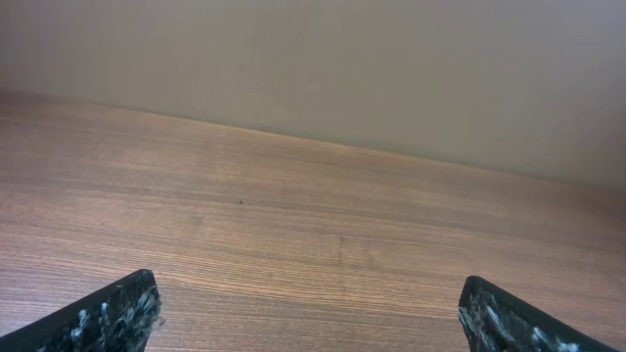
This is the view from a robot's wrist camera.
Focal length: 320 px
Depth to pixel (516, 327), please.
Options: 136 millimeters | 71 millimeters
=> 71 millimeters
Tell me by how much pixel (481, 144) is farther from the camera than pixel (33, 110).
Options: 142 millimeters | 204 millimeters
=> 142 millimeters
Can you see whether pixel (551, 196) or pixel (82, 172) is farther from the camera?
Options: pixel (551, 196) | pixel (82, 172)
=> pixel (551, 196)
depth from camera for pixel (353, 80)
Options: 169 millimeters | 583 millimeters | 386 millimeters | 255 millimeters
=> 583 millimeters
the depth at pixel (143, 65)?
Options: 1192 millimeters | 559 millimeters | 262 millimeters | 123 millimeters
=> 559 millimeters
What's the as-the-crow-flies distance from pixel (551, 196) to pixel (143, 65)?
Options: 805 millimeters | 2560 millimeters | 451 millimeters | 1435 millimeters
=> 805 millimeters
